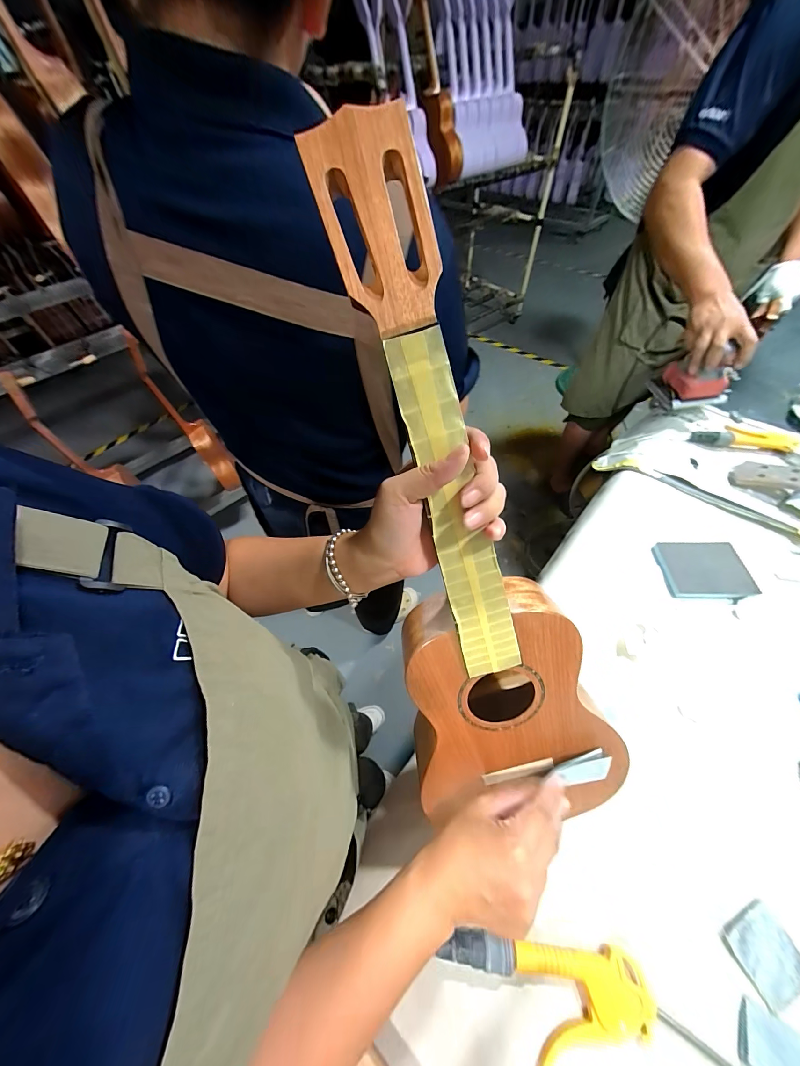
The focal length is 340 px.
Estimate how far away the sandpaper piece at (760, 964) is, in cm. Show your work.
Edges: (736, 913), (796, 999)
True size ≈ 10.1 cm
Apparent size = √((796 − 736)² + (999 − 913)²) = 105 px
Depth = focal length × true size / apparent size = 340 × 10.1 / 105 = 32.7 cm
